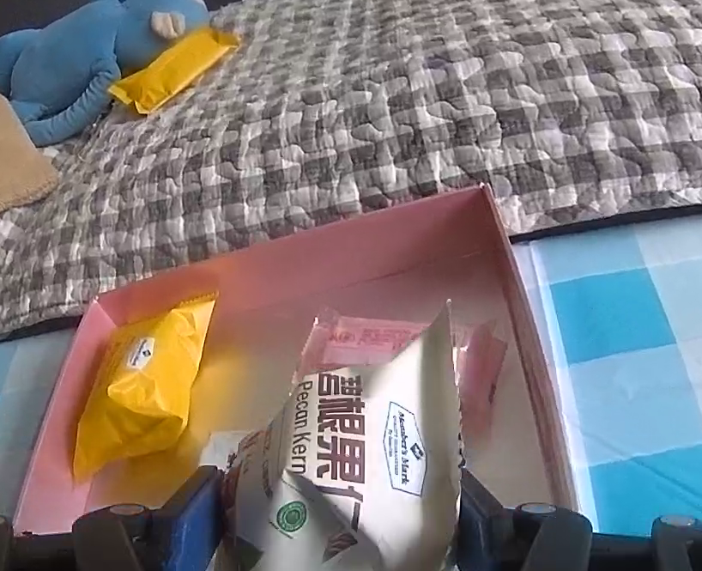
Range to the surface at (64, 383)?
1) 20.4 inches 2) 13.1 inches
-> 2)
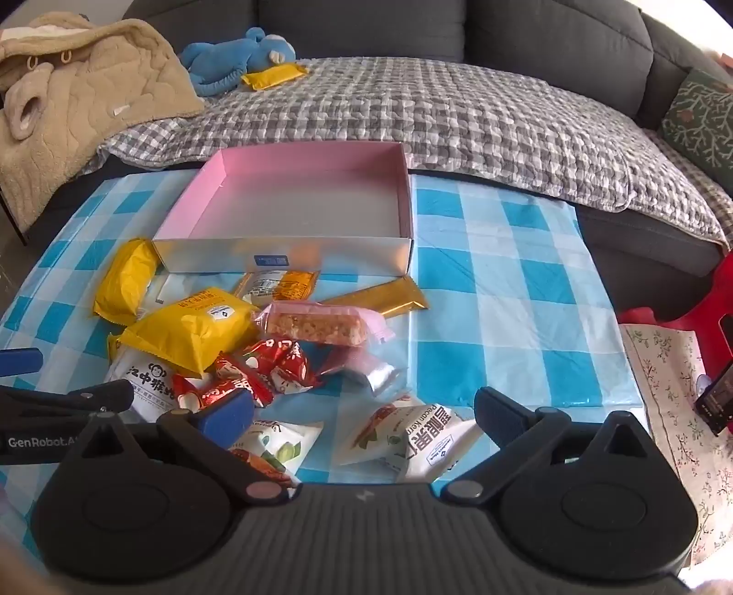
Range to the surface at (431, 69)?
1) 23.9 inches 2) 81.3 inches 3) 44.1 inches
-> 1)
